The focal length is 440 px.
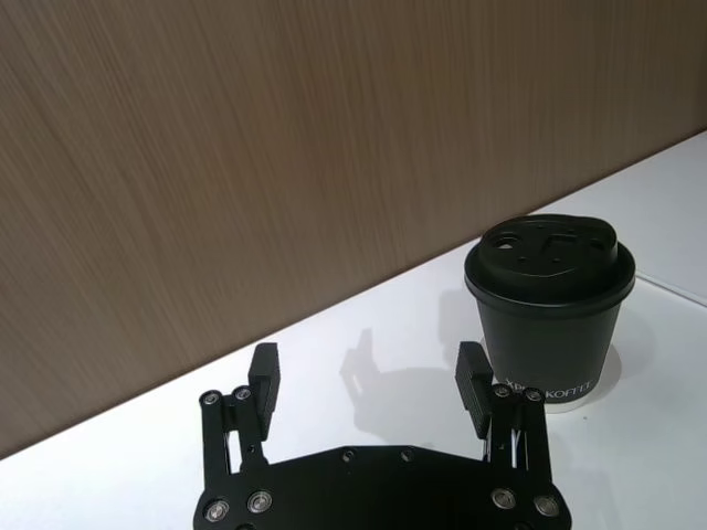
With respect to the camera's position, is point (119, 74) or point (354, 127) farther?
point (354, 127)

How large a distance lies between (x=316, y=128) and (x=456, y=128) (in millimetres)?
145

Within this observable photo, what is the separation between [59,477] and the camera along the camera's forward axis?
1.001 ft

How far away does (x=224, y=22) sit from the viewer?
0.958 ft

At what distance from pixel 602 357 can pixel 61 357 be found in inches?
14.90

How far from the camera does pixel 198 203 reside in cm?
33.3

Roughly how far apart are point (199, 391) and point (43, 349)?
11.8cm

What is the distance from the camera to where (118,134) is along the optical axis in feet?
0.950

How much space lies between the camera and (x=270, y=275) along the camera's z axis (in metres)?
0.385

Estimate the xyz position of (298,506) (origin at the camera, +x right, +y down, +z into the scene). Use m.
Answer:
(-0.013, 0.057, 0.103)

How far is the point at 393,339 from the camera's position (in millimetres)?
363

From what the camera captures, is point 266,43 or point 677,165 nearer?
point 266,43

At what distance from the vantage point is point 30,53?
25.3cm

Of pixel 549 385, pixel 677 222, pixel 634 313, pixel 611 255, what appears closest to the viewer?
pixel 611 255

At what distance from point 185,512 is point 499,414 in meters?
0.215

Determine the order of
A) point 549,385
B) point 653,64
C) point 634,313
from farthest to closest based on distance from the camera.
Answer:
point 653,64
point 634,313
point 549,385

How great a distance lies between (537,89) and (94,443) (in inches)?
20.10

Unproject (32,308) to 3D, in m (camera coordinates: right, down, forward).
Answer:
(-0.229, 0.030, 0.307)

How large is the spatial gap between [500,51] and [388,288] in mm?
247

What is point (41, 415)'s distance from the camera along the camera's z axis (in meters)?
0.340

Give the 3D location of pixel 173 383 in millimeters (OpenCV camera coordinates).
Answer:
(-153, 100, 370)

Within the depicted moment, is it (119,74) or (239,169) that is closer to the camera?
(119,74)

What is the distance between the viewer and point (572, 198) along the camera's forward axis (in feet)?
1.679
